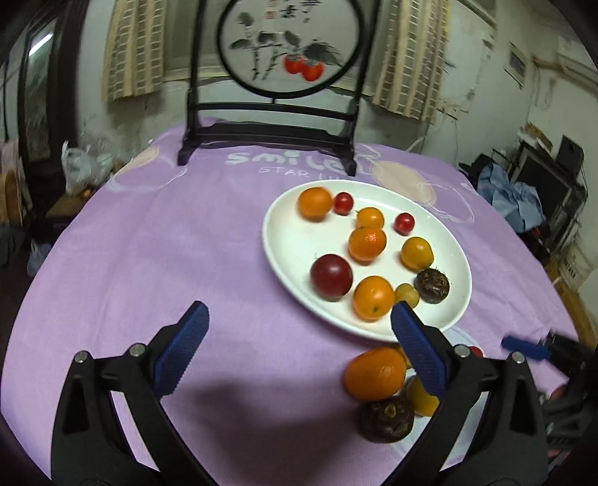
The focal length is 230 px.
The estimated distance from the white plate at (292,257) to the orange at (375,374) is 145 mm.
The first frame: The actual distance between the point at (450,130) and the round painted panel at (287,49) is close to 1167 mm.
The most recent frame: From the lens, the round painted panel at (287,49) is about 326 mm away.
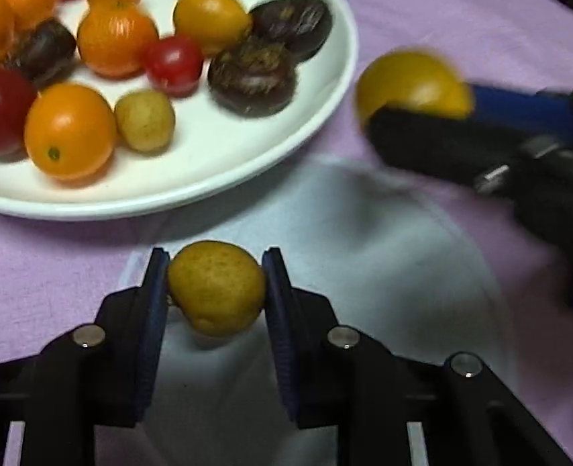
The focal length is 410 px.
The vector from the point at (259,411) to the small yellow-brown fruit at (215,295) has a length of 53 mm.
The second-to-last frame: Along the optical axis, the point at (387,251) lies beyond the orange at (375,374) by 148 mm.
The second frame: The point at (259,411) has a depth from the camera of 131 mm.
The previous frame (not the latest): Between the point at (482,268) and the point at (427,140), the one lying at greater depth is the point at (427,140).
